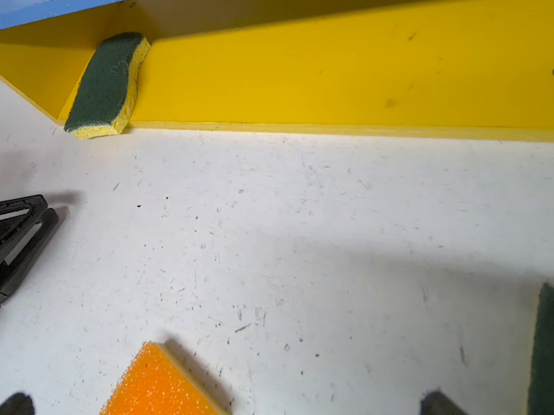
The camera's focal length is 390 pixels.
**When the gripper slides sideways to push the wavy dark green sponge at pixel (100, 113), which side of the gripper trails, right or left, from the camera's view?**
right

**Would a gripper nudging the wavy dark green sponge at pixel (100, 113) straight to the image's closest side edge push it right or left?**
left

